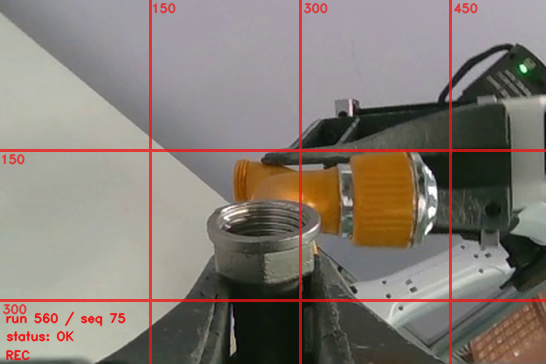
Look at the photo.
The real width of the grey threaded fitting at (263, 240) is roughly 23 mm.
